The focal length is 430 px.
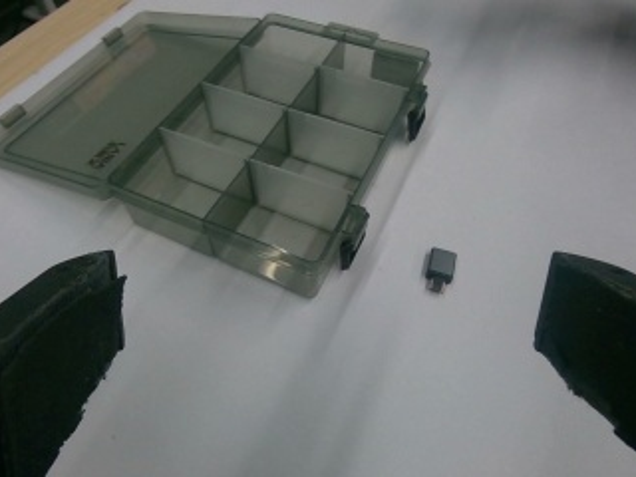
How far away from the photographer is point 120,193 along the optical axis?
0.23 meters

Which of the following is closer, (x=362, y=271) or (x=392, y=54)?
(x=362, y=271)

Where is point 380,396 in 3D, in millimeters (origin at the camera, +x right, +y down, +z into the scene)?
(31, 79, 217)

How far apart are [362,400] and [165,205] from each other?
142 mm

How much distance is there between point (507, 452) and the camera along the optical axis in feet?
0.68

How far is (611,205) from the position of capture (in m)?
0.29

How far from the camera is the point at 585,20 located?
0.41 m

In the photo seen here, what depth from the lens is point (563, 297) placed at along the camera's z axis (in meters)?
0.09

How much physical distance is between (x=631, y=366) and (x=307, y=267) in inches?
5.81

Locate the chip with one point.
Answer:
(440,269)

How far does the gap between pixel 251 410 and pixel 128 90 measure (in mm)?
268

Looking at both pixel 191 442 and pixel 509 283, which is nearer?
pixel 191 442

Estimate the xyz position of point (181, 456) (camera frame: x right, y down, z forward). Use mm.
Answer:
(-64, 102, 197)

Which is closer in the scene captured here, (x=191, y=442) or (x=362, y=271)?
(x=191, y=442)

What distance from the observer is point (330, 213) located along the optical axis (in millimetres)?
251

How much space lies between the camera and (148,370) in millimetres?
218

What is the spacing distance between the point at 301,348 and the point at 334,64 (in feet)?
0.69

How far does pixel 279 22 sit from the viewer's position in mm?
334
